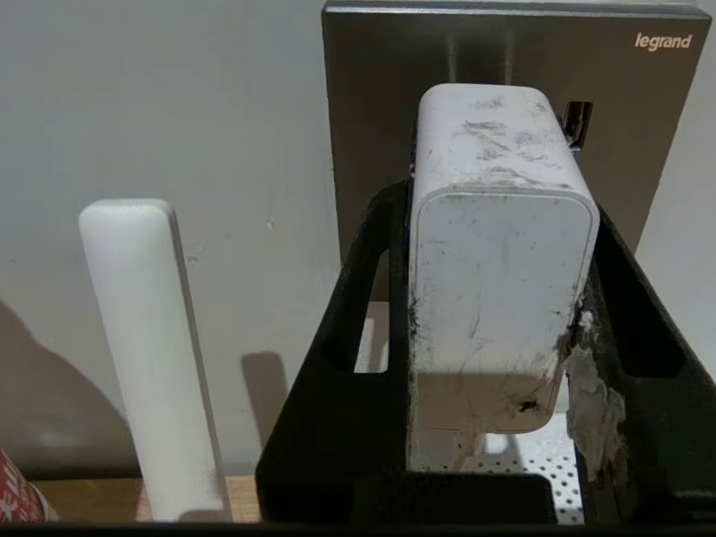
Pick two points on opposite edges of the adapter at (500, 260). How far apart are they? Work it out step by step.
Physical size ≈ 2.9 cm
Edges: (409, 258), (589, 263)
Apparent size = √((589 − 409)² + (263 − 258)²) = 180 px
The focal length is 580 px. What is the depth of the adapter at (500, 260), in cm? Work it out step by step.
Distance from the camera = focal length × physical size / apparent size = 580 × 2.9 / 180 = 9.3 cm
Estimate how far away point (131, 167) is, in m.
0.154
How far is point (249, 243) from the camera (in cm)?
17.1
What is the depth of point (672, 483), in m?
0.064
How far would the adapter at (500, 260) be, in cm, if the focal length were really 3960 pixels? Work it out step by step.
Distance from the camera = focal length × physical size / apparent size = 3960 × 2.9 / 180 = 63.8 cm
